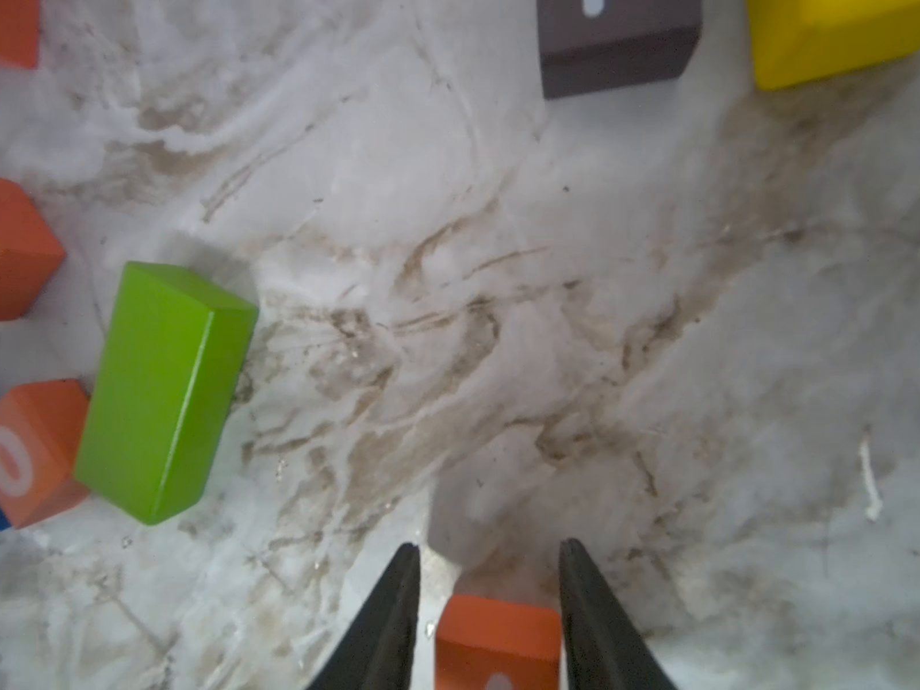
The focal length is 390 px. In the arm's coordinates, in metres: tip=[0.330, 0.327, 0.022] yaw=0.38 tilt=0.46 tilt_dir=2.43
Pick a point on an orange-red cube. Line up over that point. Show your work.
Orange-red cube: at (497, 640)
Going straight down, the gripper lands at: (497, 551)
Offset right in the image ≈ 0.004 m
Offset up in the image ≈ -0.006 m
Image right, in the arm's axes = (cos(yaw), sin(yaw)) = (cos(0.38), sin(0.38)) = (0.929, 0.371)
Image up, in the arm's axes = (-sin(yaw), cos(yaw)) = (-0.371, 0.929)
Move = offset right × image right + offset up × image up = 0.004 × (0.929, 0.371) + (-0.006) × (-0.371, 0.929) = (0.006, -0.004) m
Target = tip + move = (0.330, 0.327) + (0.006, -0.004) = (0.336, 0.323) m
Distance to move = √(0.006² + (-0.004)²) = 0.007 m
Lined up before moving (within 0.02 m)? 0.007 < 0.02, so yes
